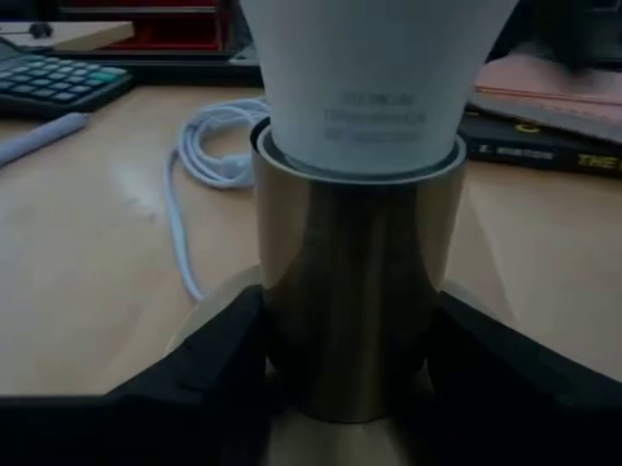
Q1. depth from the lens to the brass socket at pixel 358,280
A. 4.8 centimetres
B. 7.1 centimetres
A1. B.

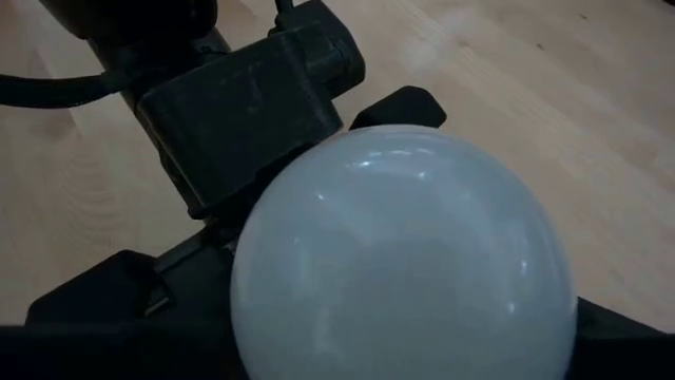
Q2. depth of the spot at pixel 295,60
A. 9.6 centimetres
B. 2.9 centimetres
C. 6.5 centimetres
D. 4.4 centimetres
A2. A.

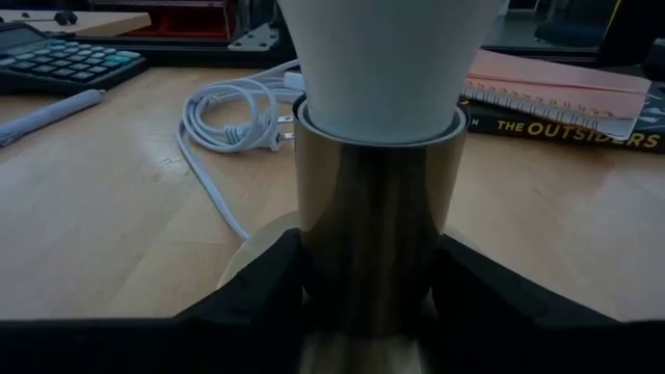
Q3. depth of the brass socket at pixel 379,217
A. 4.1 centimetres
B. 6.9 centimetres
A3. B.

